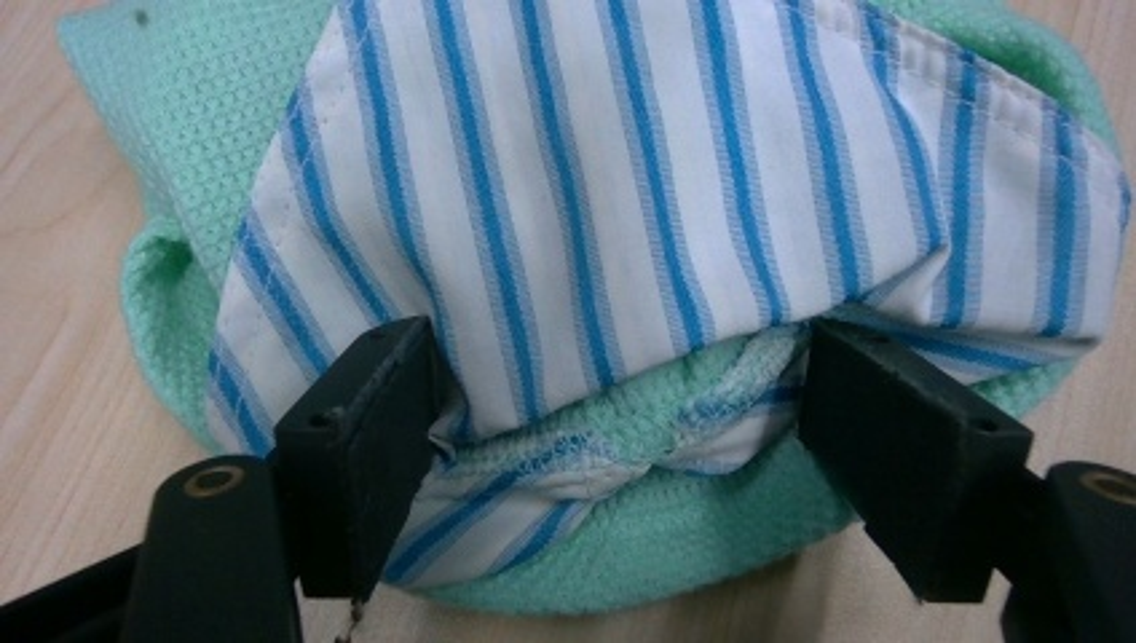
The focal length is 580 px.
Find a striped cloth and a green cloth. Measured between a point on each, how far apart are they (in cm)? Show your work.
Striped cloth: pixel (620, 180), depth ≈ 8.5 cm
Green cloth: pixel (186, 65), depth ≈ 9.6 cm
Offset in the image plane ≈ 7.5 cm
Depth offset = 9.6 − 8.5 = 1.1 cm
Distance = √(offset in the image plane² + depth offset²) = √(7.5² + 1.1²) = 7.6 cm
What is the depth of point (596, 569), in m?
0.096
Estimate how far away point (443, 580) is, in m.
0.086
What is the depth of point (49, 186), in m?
0.123
